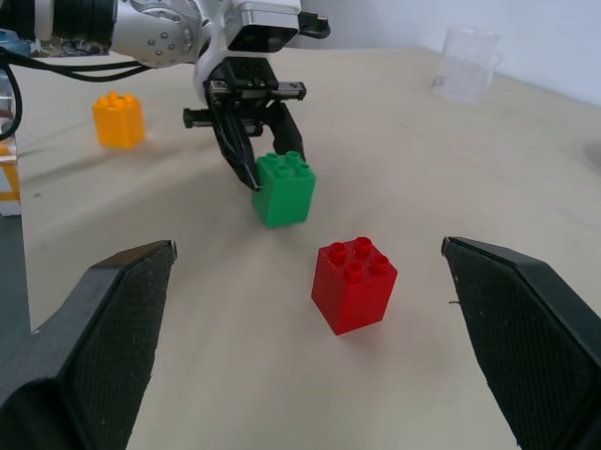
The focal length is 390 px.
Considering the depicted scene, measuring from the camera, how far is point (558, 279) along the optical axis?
72 mm

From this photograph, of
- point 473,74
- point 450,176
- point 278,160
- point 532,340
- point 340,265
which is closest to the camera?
point 532,340

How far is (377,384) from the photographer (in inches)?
7.45

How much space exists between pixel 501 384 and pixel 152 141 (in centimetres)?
36.6

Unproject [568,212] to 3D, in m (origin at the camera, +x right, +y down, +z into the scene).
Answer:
(0.228, -0.011, 0.335)

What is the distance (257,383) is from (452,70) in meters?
0.558

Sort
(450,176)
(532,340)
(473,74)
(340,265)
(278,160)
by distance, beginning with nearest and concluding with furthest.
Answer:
(532,340) < (340,265) < (278,160) < (450,176) < (473,74)

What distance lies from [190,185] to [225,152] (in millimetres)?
48

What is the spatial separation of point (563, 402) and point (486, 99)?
650 millimetres

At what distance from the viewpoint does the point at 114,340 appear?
0.066 m

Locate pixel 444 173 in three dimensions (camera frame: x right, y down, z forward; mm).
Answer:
(137, -49, 378)

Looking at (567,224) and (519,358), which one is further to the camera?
(567,224)

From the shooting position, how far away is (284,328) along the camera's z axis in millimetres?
212

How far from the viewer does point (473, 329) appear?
0.091 m

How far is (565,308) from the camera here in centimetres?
6.6

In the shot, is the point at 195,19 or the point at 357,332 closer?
the point at 357,332

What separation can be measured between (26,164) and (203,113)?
0.502 ft

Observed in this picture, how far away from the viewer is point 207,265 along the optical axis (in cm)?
24.4

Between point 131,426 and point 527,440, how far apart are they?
0.072 meters

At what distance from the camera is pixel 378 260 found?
20.5 cm

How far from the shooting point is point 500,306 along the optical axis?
7.8 centimetres

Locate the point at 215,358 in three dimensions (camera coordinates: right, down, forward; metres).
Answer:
(-0.041, 0.065, 0.191)

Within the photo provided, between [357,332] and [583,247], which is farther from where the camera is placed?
[583,247]
